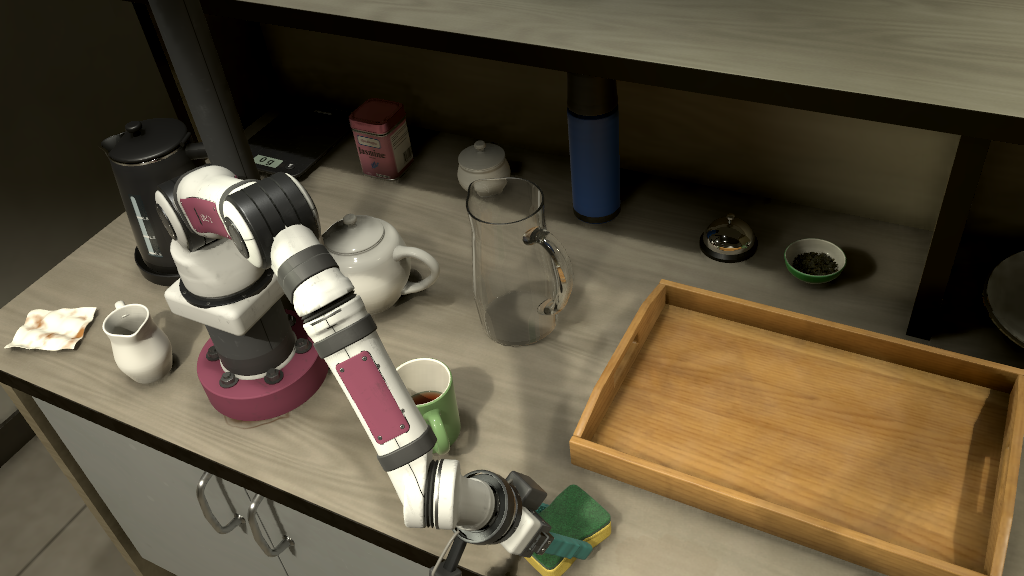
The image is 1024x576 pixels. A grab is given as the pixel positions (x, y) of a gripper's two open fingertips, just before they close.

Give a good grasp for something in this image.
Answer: [[108, 358], [168, 332]]

